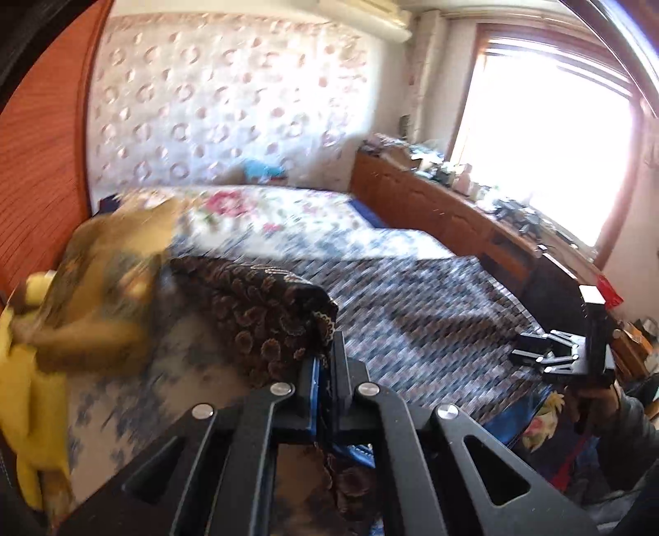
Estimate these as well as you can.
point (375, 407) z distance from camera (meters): 0.07
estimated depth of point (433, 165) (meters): 1.74
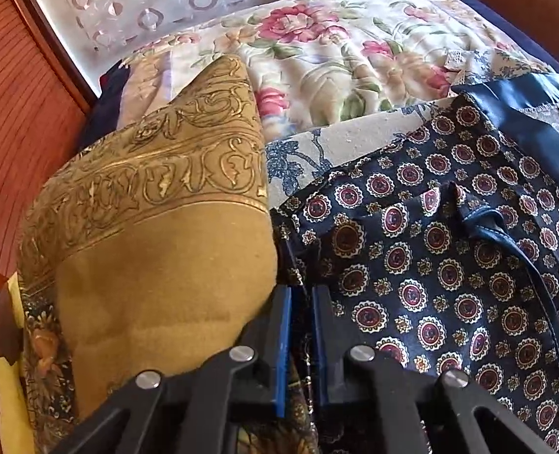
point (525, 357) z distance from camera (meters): 0.10
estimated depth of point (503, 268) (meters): 0.12
